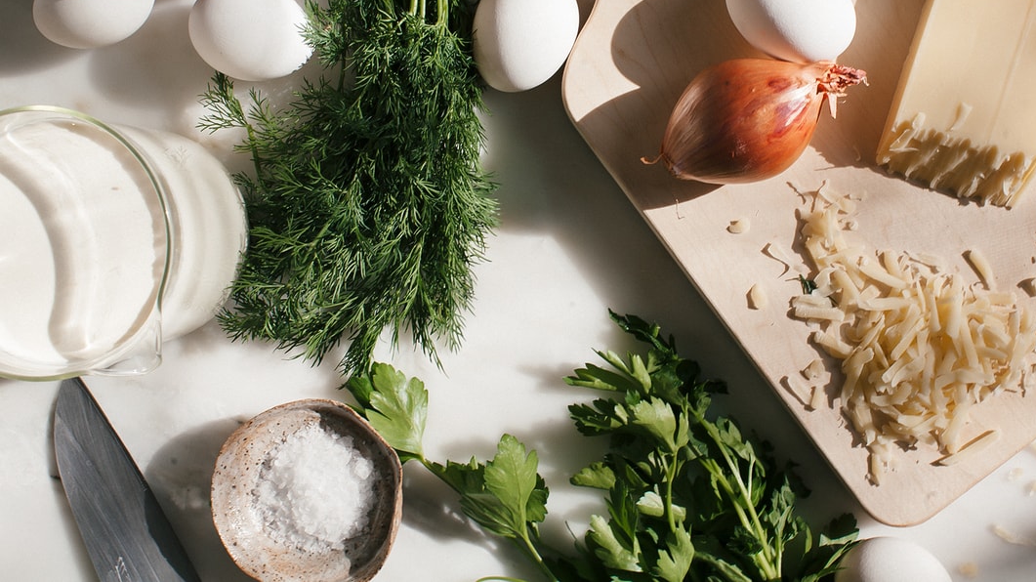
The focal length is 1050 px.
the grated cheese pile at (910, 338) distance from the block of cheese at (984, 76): 116 millimetres
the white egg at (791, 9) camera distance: 423 millimetres
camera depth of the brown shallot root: 422 millimetres
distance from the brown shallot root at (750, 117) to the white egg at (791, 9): 47 millimetres
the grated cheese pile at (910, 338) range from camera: 441 millimetres
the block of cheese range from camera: 446 millimetres
